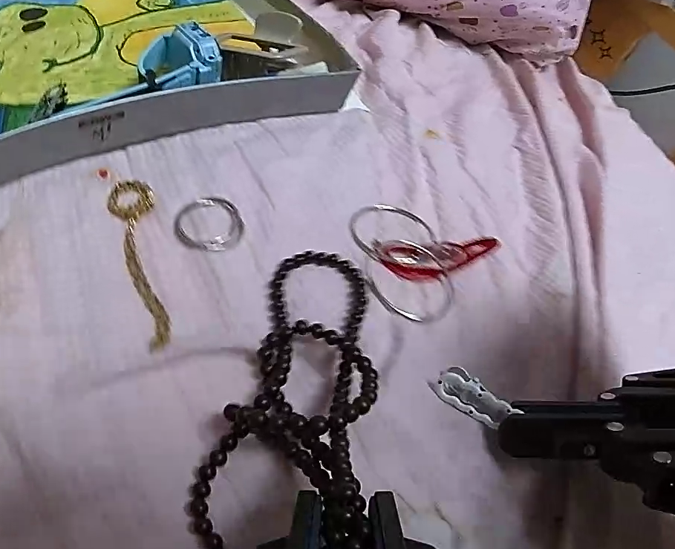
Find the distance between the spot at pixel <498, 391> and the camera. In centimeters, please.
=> About 19.2 centimeters.
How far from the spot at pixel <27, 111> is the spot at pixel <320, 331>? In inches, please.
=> About 8.6 inches apart.
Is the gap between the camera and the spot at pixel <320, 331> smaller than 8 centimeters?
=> No.
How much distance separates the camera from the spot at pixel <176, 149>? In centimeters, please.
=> Looks like 22.8 centimeters.
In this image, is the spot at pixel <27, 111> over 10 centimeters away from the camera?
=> Yes.
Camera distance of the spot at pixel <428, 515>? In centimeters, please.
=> Roughly 14.7 centimeters from the viewpoint.
